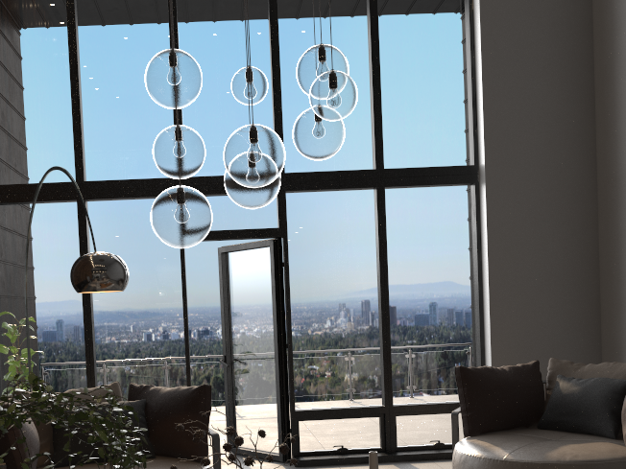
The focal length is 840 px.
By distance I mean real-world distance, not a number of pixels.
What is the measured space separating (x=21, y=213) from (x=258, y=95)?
4034 millimetres

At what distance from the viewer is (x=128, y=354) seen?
715 cm

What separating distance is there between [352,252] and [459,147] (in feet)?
4.29

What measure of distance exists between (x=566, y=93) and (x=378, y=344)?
104 inches

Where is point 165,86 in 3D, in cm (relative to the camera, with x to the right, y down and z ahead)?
(-60, -59, 346)

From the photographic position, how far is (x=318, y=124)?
3788mm

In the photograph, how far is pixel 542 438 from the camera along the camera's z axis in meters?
5.65

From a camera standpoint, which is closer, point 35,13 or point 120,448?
point 120,448

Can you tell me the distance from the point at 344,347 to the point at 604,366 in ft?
7.21

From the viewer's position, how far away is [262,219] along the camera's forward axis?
739cm

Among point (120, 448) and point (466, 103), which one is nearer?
point (120, 448)

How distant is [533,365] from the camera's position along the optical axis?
6.29m

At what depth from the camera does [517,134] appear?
293 inches

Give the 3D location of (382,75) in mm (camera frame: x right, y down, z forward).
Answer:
(590, -1359, 7627)

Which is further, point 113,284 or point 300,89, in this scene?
point 300,89

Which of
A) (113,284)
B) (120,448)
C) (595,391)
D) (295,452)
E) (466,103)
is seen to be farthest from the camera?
(466,103)

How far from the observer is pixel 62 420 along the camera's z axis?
138cm

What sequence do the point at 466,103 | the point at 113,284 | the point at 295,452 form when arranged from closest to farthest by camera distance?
the point at 113,284, the point at 295,452, the point at 466,103

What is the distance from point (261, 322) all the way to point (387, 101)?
2.22m

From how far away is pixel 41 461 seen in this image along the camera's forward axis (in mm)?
5145

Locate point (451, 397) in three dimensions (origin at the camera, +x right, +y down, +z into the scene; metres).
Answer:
(1.23, 1.45, 7.44)

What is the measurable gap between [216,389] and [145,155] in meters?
5.25

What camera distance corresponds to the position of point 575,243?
741 centimetres
